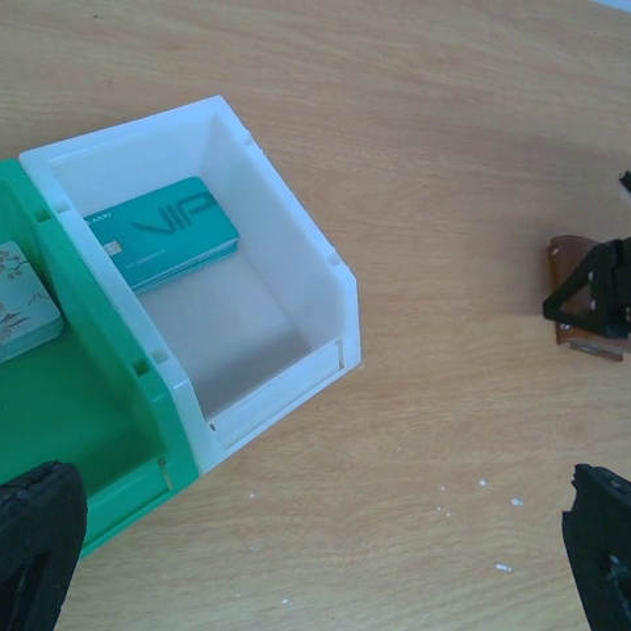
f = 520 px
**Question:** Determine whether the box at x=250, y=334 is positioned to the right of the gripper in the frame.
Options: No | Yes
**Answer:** No

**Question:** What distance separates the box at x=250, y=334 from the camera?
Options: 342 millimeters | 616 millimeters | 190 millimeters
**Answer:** 342 millimeters

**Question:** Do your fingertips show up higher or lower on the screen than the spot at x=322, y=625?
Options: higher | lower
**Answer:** higher

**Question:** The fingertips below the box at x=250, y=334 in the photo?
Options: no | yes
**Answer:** yes

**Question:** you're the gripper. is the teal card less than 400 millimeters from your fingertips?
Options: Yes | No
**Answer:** Yes

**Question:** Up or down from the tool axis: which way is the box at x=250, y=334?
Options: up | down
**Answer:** down

